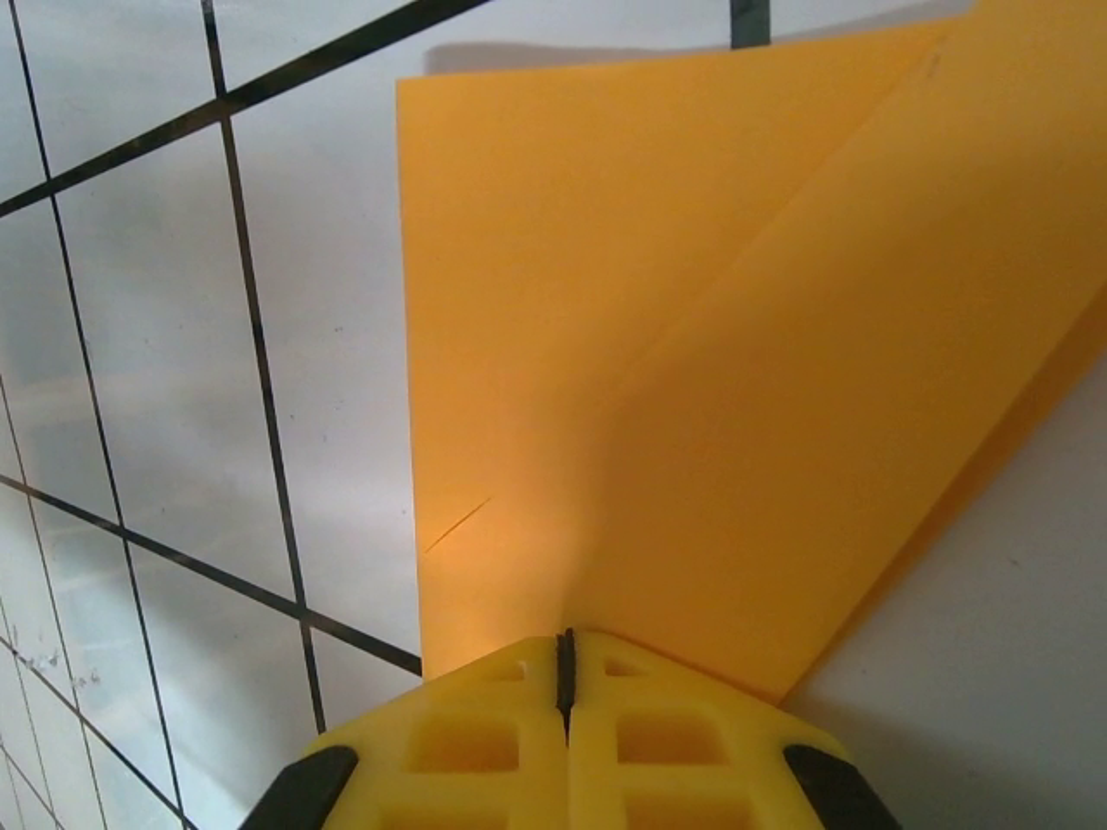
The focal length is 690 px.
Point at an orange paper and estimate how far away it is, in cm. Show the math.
Position in the image: (735, 298)
Endpoints: (752, 50), (779, 695)
Size in the image = √((779 - 752)² + (695 - 50)²) = 646 px
True size ≈ 6.7 cm
Depth = focal length · true size / size in the image = 690 · 6.7 / 646 = 7.2 cm
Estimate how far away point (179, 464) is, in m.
0.168
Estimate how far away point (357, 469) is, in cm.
11.9
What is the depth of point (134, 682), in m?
0.228
